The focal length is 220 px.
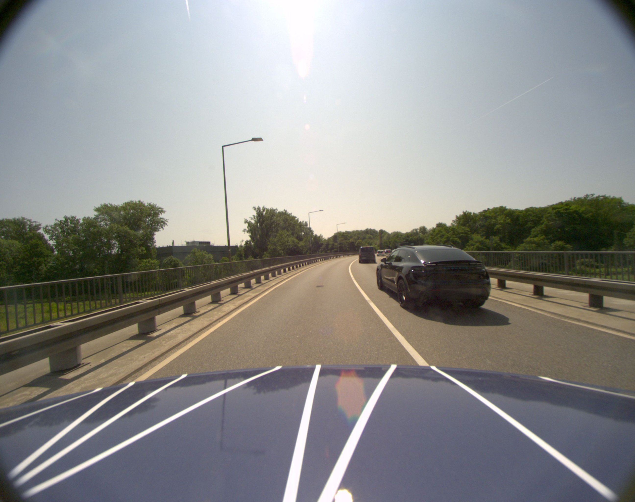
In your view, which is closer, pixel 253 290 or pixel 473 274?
pixel 473 274

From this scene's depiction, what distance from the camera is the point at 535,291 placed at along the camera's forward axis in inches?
230

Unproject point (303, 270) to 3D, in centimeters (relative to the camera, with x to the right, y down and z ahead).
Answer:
(-125, 144, 1849)

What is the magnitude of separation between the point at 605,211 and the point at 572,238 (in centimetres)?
1805

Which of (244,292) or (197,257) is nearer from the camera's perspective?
(244,292)

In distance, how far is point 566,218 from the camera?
71726 mm

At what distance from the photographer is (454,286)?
12.8 ft

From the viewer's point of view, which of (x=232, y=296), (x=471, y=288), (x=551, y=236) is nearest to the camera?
(x=471, y=288)

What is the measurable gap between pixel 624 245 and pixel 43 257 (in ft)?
631

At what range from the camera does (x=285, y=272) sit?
15969mm

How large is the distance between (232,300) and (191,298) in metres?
2.54

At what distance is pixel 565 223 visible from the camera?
241ft

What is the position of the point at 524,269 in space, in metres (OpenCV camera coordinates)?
(9.03, 0.70, 9.80)

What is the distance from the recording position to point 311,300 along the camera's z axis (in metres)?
7.59

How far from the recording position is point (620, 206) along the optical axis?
7330cm

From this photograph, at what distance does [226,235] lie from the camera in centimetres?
1405

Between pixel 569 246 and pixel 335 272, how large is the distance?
84.2 metres

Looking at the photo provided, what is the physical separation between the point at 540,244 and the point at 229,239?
85798 mm

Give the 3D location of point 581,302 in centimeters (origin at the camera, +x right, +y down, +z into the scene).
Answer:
(683, 126, 580)

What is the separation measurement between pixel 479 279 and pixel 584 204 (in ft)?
381

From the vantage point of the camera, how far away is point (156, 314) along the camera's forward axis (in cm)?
417

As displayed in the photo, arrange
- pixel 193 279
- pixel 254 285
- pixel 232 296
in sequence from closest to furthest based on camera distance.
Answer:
pixel 232 296
pixel 193 279
pixel 254 285

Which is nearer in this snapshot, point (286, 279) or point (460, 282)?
point (460, 282)
